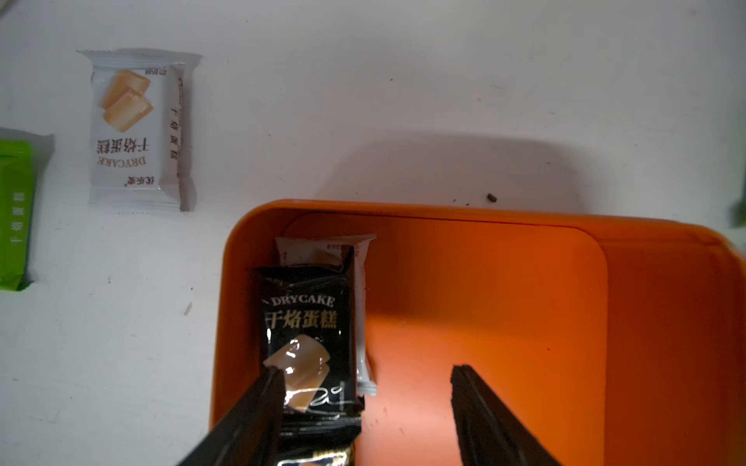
Panning a tight window horizontally from the black cookie packet at (307, 293) toward the white packet at (138, 83): is that a pan to the left or right?
Answer:
left
From the camera's perspective, if the gripper moves sideways to knock the white packet at (138, 83) aside, is the gripper side farthest from the white packet at (138, 83) its right or left?
Answer:
right
